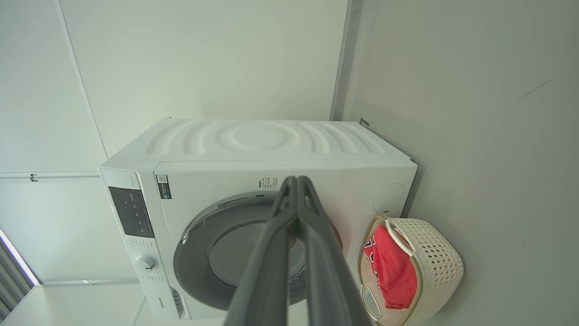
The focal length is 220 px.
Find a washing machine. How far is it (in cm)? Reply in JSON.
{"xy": [193, 178], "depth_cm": 54.0}
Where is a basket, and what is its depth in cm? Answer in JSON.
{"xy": [435, 258], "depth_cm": 45.9}
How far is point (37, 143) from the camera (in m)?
0.97
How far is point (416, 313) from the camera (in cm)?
44.8
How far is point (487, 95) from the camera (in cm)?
41.5
